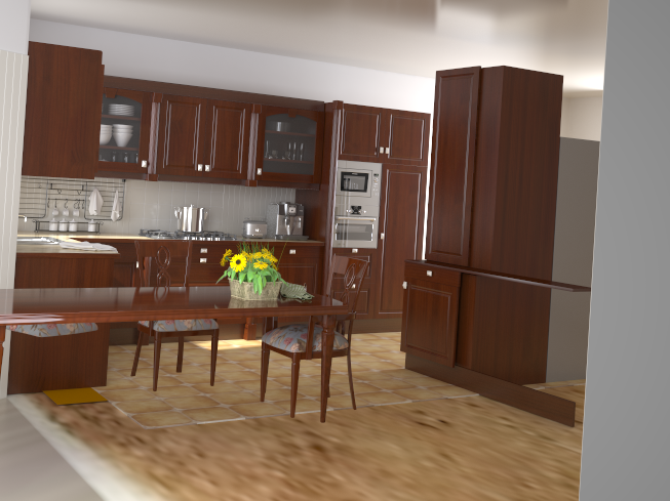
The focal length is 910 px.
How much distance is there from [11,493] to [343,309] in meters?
1.57

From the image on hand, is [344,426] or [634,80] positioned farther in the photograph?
[344,426]

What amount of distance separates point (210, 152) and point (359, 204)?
56.4 inches

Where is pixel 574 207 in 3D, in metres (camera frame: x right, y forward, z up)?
(1.72, 6.44, 0.31)

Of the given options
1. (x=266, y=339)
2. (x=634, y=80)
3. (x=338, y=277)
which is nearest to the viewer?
(x=634, y=80)

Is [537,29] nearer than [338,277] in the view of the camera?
Yes

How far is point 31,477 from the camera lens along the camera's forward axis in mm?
4021

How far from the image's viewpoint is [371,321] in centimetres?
820

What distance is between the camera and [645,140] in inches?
61.3

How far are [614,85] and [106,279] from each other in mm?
4543

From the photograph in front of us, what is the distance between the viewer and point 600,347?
1.54 metres

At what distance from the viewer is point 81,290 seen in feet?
14.0

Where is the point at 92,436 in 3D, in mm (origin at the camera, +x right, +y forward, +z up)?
(-1193, 4658, -917)

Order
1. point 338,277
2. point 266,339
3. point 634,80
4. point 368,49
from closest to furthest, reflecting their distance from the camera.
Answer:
point 634,80, point 266,339, point 368,49, point 338,277

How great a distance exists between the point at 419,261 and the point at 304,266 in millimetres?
1541

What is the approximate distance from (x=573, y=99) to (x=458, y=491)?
682 centimetres

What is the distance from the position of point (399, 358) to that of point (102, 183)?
2.76m

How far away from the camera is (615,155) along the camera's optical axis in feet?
4.99

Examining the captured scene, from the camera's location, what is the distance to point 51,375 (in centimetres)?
552

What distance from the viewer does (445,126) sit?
649cm

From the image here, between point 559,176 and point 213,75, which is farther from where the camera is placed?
point 213,75

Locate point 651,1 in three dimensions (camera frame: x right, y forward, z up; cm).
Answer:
(55, 153, 44)

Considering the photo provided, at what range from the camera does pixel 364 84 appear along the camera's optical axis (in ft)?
28.2
